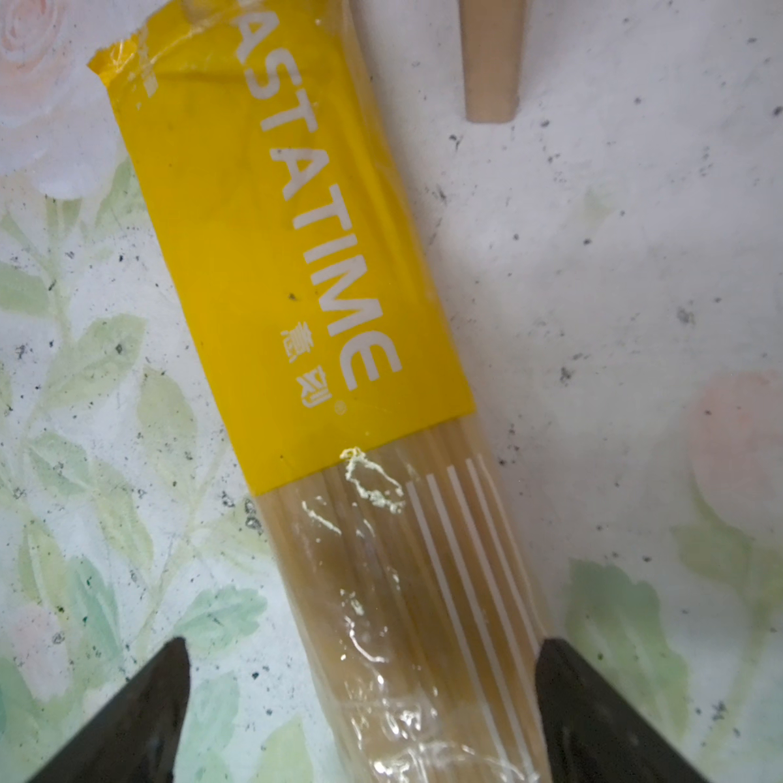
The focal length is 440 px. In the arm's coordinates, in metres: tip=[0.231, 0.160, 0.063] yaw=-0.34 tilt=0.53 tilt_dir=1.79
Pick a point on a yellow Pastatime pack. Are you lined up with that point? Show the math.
Yellow Pastatime pack: at (235, 83)
Where the gripper would land: (383, 619)
Offset right in the image ≈ -0.047 m
Offset up in the image ≈ 0.141 m
Image right, in the arm's axes = (cos(yaw), sin(yaw)) = (cos(-0.34), sin(-0.34)) = (0.943, -0.333)
Image up, in the arm's axes = (-sin(yaw), cos(yaw)) = (0.333, 0.943)
Move = offset right × image right + offset up × image up = -0.047 × (0.943, -0.333) + 0.141 × (0.333, 0.943) = (0.003, 0.149) m
Goal = tip + move = (0.231, 0.160) + (0.003, 0.149) = (0.234, 0.309) m
Length of the move = √(0.003² + 0.149²) = 0.149 m
Lined up (within 0.02 m)? 0.149 ≥ 0.02, so no
